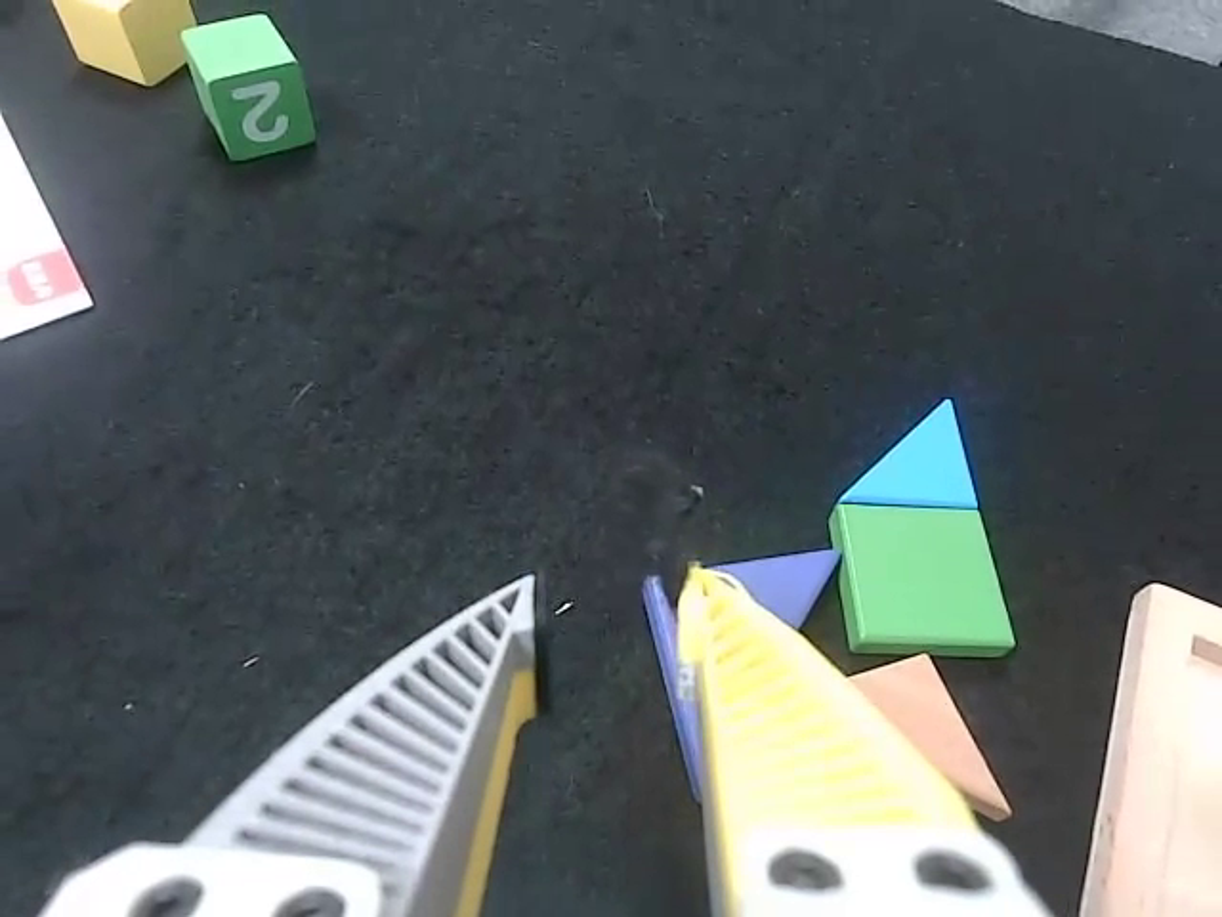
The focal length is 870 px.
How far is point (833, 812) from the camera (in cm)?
8.3
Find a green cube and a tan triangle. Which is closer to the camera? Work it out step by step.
Green cube: pixel (251, 86), depth: about 25.2 cm
Tan triangle: pixel (934, 726), depth: about 17.5 cm
Comparison: 17.5 < 25.2
Answer: tan triangle
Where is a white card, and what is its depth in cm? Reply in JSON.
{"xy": [31, 251], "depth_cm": 24.0}
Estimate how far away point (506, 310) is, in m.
0.240
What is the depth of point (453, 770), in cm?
9.1
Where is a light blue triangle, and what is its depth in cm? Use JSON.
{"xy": [919, 470], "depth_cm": 20.9}
